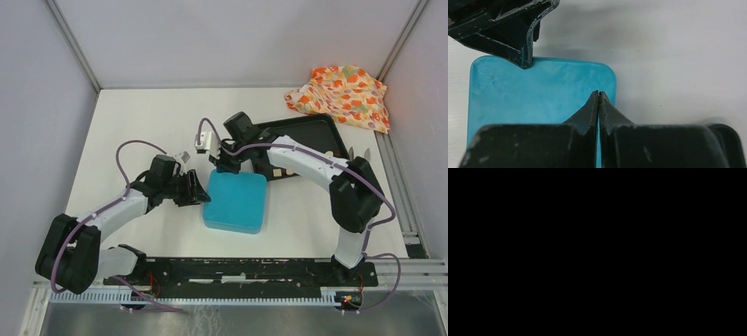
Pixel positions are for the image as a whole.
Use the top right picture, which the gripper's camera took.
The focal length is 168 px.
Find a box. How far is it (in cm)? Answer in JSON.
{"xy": [533, 91], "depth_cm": 21.4}
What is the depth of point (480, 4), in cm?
12.9
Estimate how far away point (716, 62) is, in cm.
29.8
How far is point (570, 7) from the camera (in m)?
0.274
